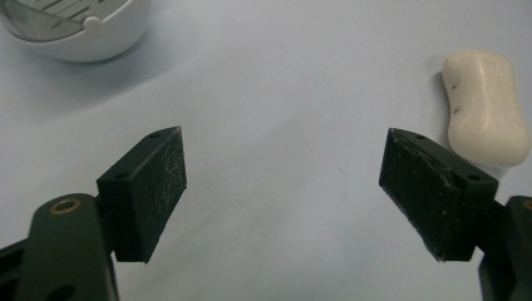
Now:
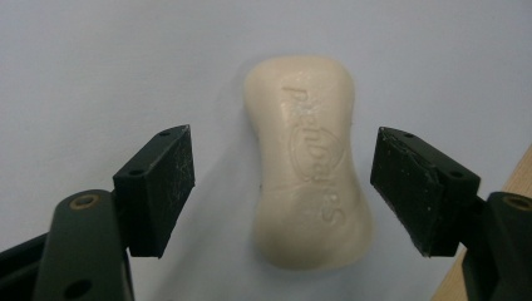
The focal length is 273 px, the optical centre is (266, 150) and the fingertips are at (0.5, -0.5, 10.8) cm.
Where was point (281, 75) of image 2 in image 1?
[480, 54]
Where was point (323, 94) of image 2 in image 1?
[505, 69]
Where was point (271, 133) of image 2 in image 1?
[473, 79]
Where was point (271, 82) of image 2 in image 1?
[474, 56]
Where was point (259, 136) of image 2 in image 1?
[456, 84]
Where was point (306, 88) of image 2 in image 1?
[496, 63]
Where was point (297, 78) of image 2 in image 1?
[490, 57]
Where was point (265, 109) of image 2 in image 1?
[469, 68]
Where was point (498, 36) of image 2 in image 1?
out of view
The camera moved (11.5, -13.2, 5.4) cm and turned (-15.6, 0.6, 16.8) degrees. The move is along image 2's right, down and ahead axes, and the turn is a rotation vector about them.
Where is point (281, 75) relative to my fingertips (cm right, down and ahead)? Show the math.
In image 1: (480, 54)
Lens distortion: small
With the camera's turn undone = (480, 54) rotated by (15.6, -0.6, -16.8) degrees = (460, -112)
Parallax in y = -112 - 75 = -187 px
Pixels from centre = -112 - 150 = -262 px
Depth = (focal length * move down - pixels from centre * move ahead) / parallax = (273 * (-13.2) - (-262) * 5.4) / (-187) = (-3603.6 - (-1414.8)) / (-187) = -2188.8 / (-187) = 11.7 cm
Right of the camera = (x - centre x) * depth / focal length = (281 - 266) * 11.7 / 273 = 0.6 cm
Down from the camera = (y - centre y) * depth / focal length = (75 - 150) * 11.7 / 273 = -3.2 cm
From the fingertips = (right, down, depth) - fingertips = (0.6, -3.2, 11.7) - (0.5, -0.5, 10.8) = (0.1, -2.7, 0.9) cm
Would the fingertips close on that exact spot? no
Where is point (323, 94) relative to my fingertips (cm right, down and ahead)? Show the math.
In image 1: (505, 69)
Lens distortion: small
With the camera's turn undone = (505, 69) rotated by (15.6, -0.6, -16.8) degrees = (490, -100)
Parallax in y = -100 - 94 = -194 px
Pixels from centre = -100 - 150 = -250 px
Depth = (focal length * move down - pixels from centre * move ahead) / parallax = (273 * (-13.2) - (-250) * 5.4) / (-194) = (-3603.6 - (-1350)) / (-194) = -2253.6 / (-194) = 11.6 cm
Right of the camera = (x - centre x) * depth / focal length = (323 - 266) * 11.6 / 273 = 2.4 cm
Down from the camera = (y - centre y) * depth / focal length = (94 - 150) * 11.6 / 273 = -2.4 cm
From the fingertips = (right, down, depth) - fingertips = (2.4, -2.4, 11.6) - (0.5, -0.5, 10.8) = (1.9, -1.9, 0.8) cm
Would the fingertips close on that exact spot? maybe
